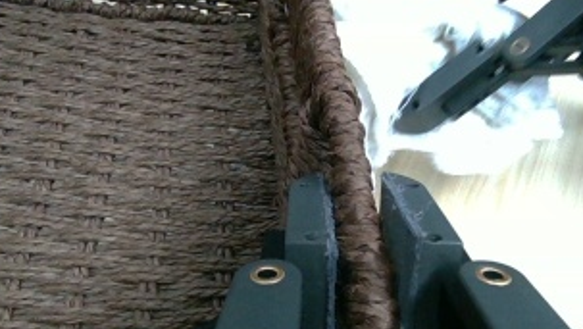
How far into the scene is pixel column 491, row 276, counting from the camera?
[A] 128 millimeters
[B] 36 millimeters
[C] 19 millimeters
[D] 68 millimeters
[D]
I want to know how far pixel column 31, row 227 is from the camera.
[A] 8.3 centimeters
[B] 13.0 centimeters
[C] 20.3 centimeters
[C]
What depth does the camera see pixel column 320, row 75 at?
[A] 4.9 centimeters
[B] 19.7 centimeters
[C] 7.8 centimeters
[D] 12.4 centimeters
[D]
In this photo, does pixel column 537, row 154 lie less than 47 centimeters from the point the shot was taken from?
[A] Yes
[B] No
[A]
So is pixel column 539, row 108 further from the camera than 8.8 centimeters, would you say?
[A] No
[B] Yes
[B]
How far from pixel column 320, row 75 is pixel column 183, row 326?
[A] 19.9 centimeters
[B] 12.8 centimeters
[B]
